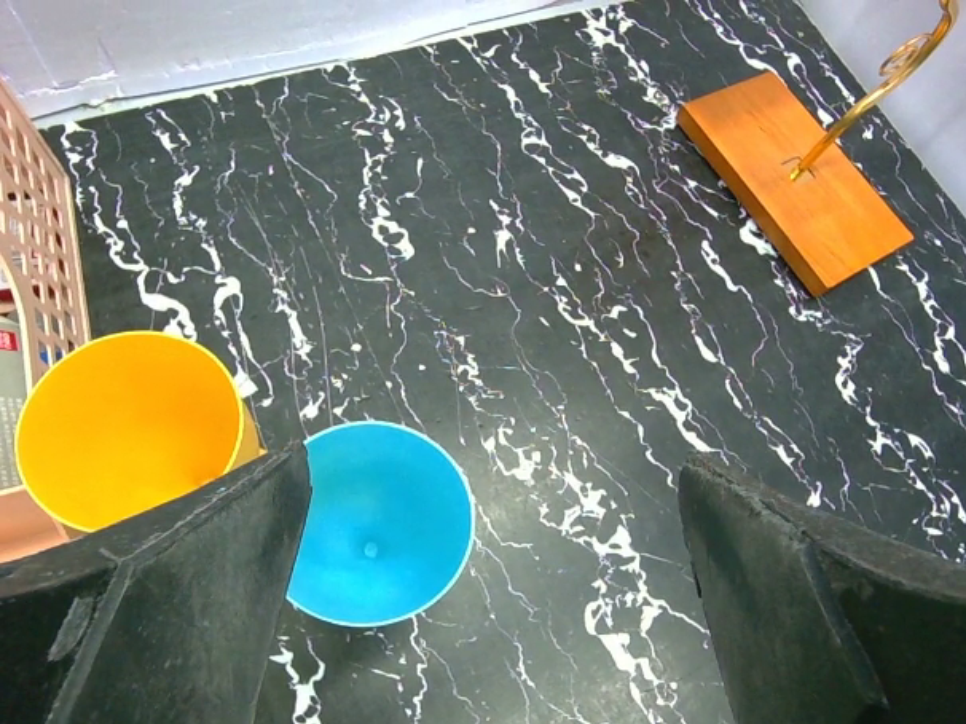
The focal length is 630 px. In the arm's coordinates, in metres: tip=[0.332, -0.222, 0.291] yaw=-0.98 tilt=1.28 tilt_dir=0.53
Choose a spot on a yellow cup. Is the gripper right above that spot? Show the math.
Yellow cup: pixel (139, 418)
Spot straight below the gripper: (409, 580)
Error right in the picture ≈ -0.142 m
Error up in the picture ≈ 0.061 m
Picture right, in the arm's axes = (cos(yaw), sin(yaw)) = (cos(-0.98), sin(-0.98)) = (0.557, -0.830)
Picture up, in the arm's axes = (-sin(yaw), cos(yaw)) = (0.830, 0.557)
Move = error right × picture right + error up × picture up = -0.142 × (0.557, -0.830) + 0.061 × (0.830, 0.557) = (-0.028, 0.152) m
New position = tip + move = (0.332, -0.222) + (-0.028, 0.152) = (0.304, -0.070) m
Distance to move = √((-0.028)² + 0.152²) = 0.155 m
Lined up (within 0.02 m)? 0.155 ≥ 0.02, so no
